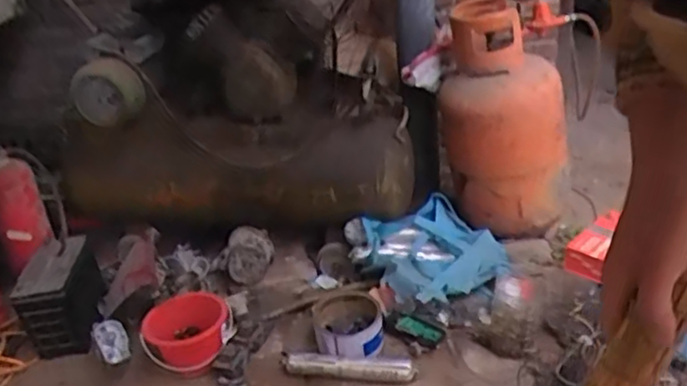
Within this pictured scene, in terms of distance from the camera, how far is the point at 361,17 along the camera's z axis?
197.3cm

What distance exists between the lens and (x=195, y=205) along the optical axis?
5.890ft

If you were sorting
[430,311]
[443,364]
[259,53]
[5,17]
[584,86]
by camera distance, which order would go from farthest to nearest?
[5,17]
[584,86]
[259,53]
[430,311]
[443,364]

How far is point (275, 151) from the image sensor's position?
1745 millimetres

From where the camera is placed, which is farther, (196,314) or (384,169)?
(384,169)

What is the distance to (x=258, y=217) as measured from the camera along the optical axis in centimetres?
181.3

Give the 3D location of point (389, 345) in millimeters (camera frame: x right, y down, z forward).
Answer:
(101, 338, 1457)

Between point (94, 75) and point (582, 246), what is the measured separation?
134.6 cm

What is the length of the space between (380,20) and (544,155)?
2.242ft

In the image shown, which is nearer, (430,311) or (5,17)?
(430,311)

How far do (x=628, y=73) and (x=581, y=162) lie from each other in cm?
169.3

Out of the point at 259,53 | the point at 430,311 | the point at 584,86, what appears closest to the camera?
the point at 430,311

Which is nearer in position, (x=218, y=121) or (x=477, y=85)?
(x=477, y=85)

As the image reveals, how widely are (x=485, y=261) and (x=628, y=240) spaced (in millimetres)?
1168

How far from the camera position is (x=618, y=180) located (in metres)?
2.057

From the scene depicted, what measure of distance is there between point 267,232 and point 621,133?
1196 mm

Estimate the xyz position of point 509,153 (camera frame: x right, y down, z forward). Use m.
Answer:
(0.409, -0.098, 1.623)

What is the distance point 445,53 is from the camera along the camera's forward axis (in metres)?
1.816

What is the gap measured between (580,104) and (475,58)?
61.5cm

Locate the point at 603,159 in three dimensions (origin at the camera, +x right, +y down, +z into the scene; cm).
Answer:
(82.6, -10.7, 208.7)

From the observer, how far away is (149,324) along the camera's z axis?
1.445 m

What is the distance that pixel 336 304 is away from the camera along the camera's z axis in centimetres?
151.3

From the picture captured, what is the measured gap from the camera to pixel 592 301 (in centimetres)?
135.9
